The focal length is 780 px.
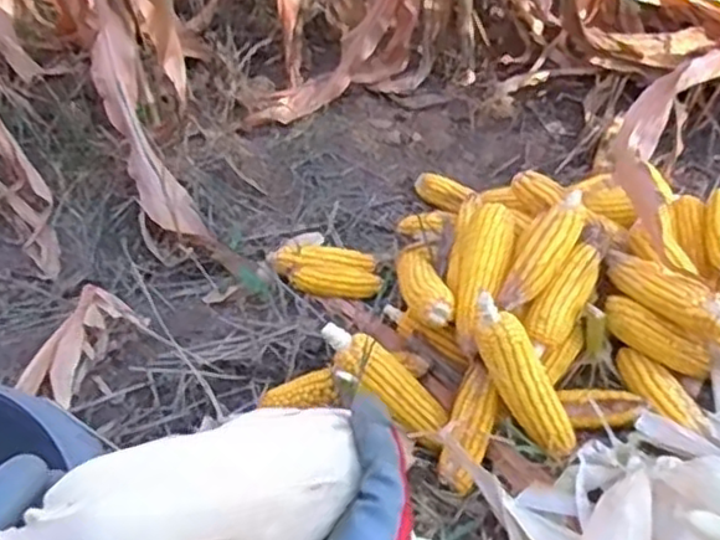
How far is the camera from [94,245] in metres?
1.282

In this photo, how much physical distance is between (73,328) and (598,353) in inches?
27.54

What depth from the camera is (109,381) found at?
1053 millimetres

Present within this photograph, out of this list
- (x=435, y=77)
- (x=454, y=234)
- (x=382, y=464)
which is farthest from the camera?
(x=435, y=77)

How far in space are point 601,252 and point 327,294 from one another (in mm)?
371

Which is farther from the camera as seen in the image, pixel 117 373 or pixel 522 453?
pixel 117 373

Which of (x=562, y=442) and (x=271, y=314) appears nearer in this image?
(x=562, y=442)

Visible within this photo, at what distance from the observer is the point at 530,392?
868 mm

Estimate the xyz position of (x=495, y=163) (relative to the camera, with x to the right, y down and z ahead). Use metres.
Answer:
(0.234, -0.184, 1.336)

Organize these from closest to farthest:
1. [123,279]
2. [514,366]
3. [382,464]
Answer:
[382,464], [514,366], [123,279]

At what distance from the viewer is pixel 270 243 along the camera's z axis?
1.185 m

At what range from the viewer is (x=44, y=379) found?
102.2cm

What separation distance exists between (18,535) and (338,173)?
3.547 feet

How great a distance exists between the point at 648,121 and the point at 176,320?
0.716m

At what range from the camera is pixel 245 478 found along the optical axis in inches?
13.97

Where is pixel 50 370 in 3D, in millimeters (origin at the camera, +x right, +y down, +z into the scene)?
(-405, 131, 1022)

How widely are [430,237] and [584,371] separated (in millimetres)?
288

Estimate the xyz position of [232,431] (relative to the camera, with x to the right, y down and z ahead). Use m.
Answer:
(-0.062, 0.078, 0.379)

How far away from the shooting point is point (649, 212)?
97.6 cm

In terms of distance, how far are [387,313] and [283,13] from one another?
2.451 ft

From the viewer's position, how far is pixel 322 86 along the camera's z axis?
150.3cm

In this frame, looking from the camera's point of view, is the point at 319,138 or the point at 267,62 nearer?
the point at 319,138

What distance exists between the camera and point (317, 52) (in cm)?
165.5
